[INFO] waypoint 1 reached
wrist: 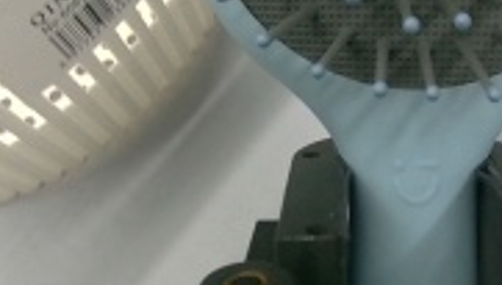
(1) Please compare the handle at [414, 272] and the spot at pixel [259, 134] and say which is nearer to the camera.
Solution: the handle at [414, 272]
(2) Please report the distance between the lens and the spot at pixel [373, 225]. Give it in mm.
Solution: 89 millimeters
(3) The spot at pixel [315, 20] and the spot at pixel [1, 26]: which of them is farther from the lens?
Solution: the spot at pixel [1, 26]
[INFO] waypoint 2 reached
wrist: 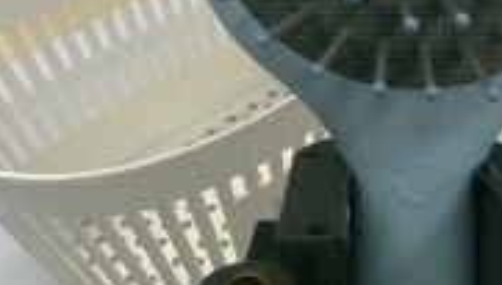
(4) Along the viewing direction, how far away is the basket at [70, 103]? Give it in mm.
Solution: 253 millimeters
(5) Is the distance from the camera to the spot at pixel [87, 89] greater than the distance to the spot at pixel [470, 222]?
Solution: yes
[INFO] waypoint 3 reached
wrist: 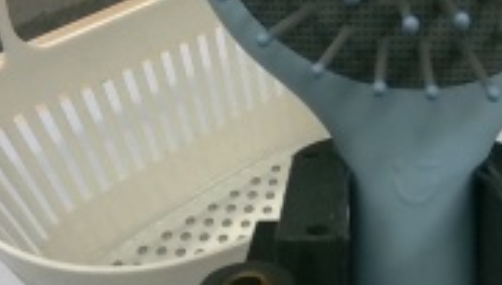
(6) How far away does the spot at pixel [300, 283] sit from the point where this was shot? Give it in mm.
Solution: 76 millimeters
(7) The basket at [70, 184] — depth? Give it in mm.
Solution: 248 millimeters
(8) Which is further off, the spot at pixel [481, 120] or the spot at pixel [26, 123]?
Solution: the spot at pixel [26, 123]
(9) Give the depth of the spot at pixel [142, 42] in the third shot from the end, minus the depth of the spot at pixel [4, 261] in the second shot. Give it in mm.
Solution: -90 millimeters
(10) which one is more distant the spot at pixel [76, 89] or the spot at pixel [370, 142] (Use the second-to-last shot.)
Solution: the spot at pixel [76, 89]
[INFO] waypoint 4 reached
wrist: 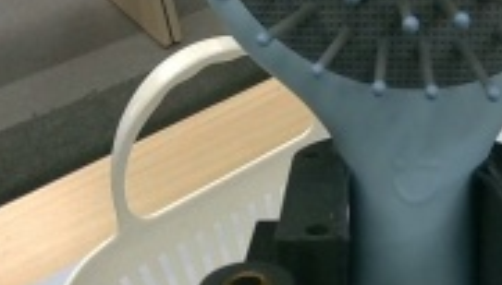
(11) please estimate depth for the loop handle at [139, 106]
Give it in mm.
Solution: 203 millimeters
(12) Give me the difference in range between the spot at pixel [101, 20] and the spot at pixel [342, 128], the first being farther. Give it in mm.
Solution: 1940 millimeters
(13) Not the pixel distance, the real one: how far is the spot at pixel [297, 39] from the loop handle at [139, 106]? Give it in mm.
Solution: 124 millimeters
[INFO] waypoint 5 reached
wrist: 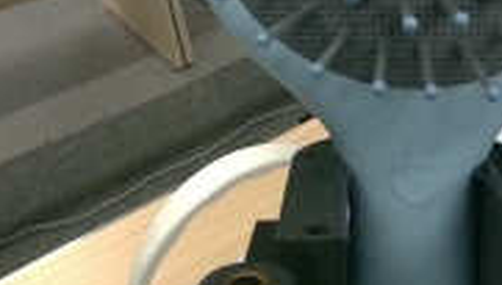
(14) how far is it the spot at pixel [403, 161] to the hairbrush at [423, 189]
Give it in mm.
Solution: 5 millimeters
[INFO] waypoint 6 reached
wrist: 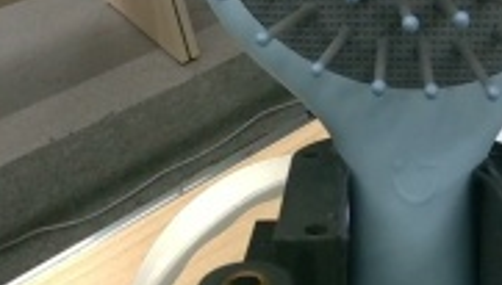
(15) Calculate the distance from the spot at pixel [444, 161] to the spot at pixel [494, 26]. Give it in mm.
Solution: 21 millimeters
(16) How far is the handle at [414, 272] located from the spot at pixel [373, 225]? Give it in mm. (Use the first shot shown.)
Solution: 9 millimeters
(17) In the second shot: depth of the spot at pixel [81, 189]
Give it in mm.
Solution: 152 millimeters
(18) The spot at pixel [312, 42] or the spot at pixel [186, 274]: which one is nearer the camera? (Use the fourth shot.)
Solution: the spot at pixel [312, 42]
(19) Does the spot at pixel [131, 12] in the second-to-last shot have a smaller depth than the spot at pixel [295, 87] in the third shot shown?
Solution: no
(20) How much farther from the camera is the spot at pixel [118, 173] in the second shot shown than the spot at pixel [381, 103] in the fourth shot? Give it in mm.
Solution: 64 millimeters
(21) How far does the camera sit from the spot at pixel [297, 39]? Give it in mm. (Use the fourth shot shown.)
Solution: 85 millimeters
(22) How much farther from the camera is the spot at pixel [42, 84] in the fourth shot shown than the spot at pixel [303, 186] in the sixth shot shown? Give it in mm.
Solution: 1690 millimeters
